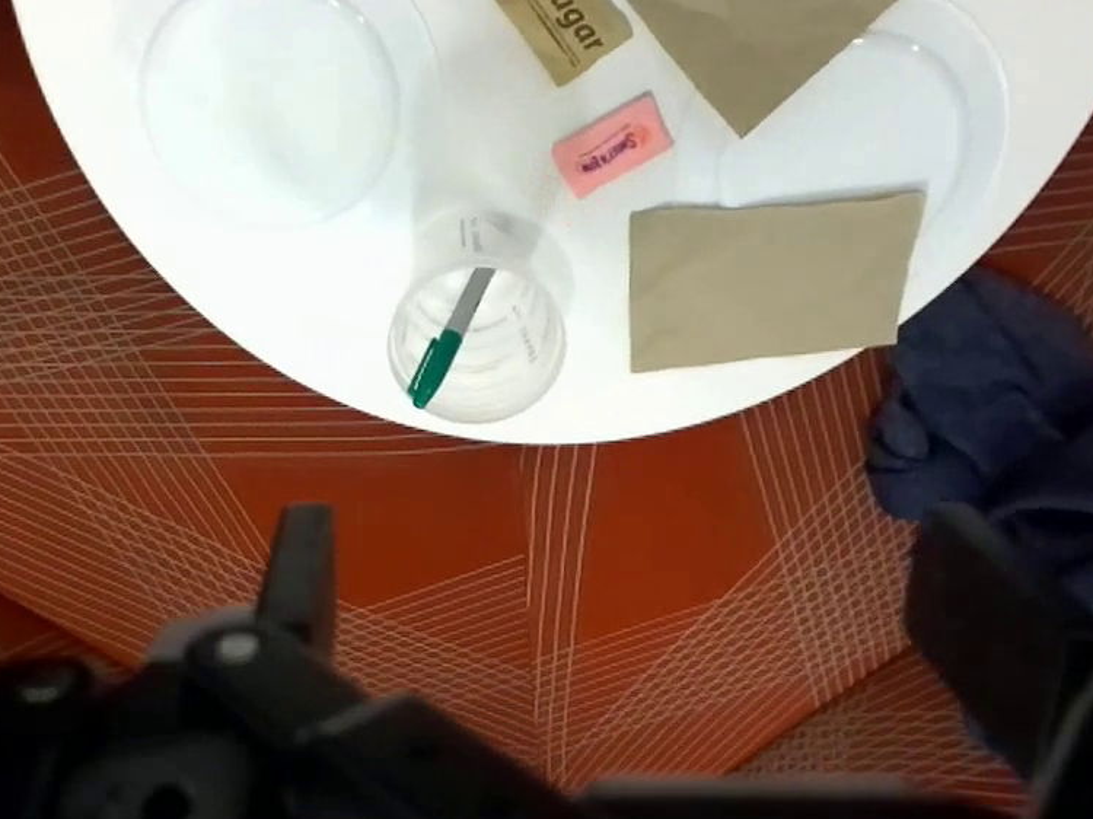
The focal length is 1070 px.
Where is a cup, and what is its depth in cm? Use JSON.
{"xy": [509, 356], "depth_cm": 62.9}
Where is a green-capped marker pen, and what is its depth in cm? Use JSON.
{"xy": [439, 356], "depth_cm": 58.4}
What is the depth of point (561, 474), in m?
1.056
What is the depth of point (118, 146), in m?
0.599
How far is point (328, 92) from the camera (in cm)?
59.4
